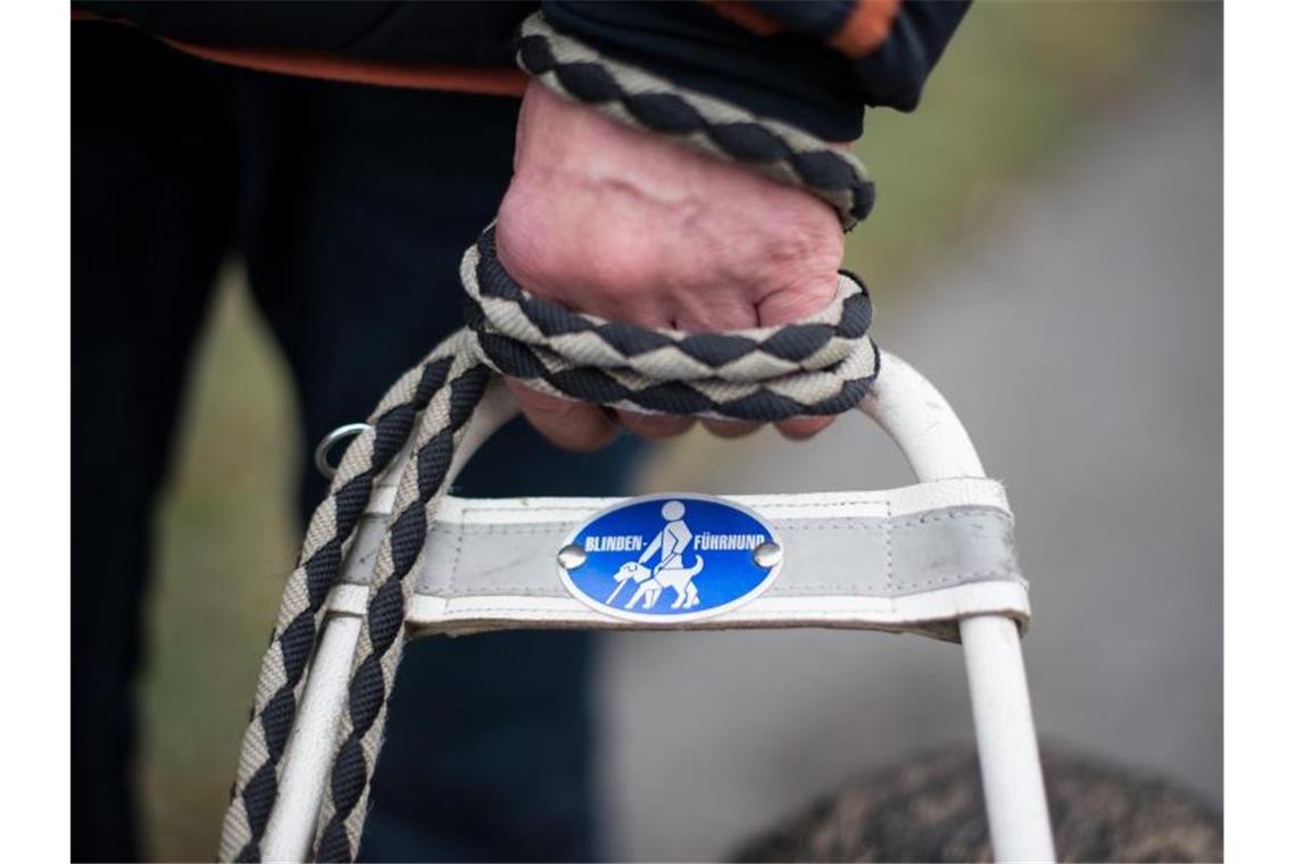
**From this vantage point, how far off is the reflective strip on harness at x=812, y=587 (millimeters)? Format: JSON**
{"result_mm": 618}

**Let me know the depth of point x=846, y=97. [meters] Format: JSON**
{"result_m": 0.641}

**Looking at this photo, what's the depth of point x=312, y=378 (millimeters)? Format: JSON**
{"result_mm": 851}

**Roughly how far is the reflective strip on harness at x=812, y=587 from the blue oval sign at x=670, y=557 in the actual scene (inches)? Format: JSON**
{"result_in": 1.6}

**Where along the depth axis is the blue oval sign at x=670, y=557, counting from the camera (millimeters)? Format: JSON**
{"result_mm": 631}

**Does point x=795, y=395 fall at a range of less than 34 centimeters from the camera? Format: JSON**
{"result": false}

